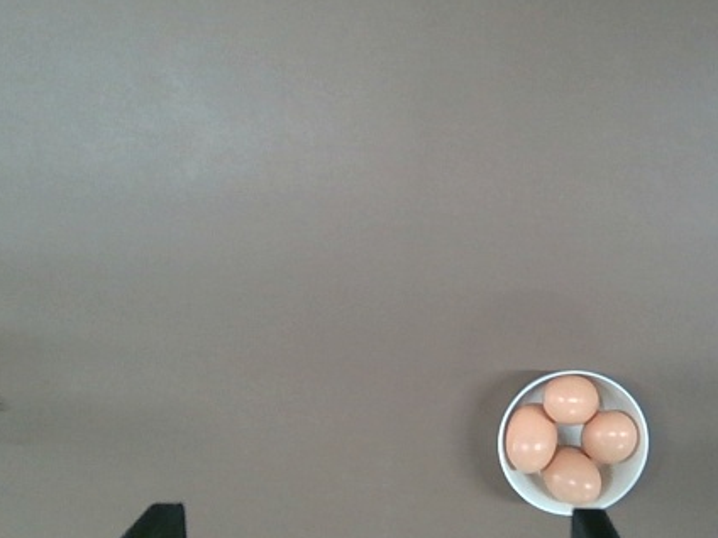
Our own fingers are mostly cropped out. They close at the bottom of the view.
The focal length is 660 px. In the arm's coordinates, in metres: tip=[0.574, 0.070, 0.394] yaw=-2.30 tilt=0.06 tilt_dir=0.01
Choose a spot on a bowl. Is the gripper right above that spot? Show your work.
Bowl: at (620, 476)
Going straight down, the gripper lands at: (427, 318)
Offset right in the image ≈ 0.155 m
Offset up in the image ≈ -0.126 m
Image right, in the arm's axes = (cos(yaw), sin(yaw)) = (cos(-2.30), sin(-2.30)) = (-0.666, -0.746)
Image up, in the arm's axes = (-sin(yaw), cos(yaw)) = (0.746, -0.666)
Move = offset right × image right + offset up × image up = 0.155 × (-0.666, -0.746) + (-0.126) × (0.746, -0.666) = (-0.197, -0.032) m
New position = tip + move = (0.574, 0.070) + (-0.197, -0.032) = (0.377, 0.038) m
Distance to move = √((-0.197)² + (-0.032)²) = 0.200 m
Lined up (within 0.02 m)? 0.200 ≥ 0.02, so no
